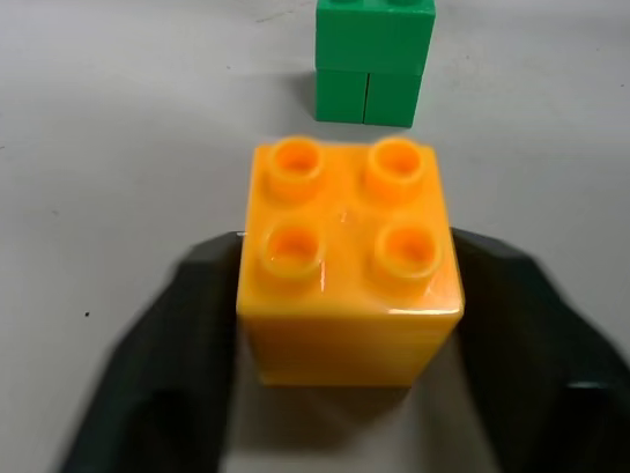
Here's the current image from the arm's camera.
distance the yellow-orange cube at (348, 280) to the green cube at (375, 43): 0.079m.
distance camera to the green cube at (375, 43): 0.122m.
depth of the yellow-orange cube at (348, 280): 0.072m.
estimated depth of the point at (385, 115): 0.139m.
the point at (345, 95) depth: 0.136m.
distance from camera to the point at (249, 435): 0.083m.
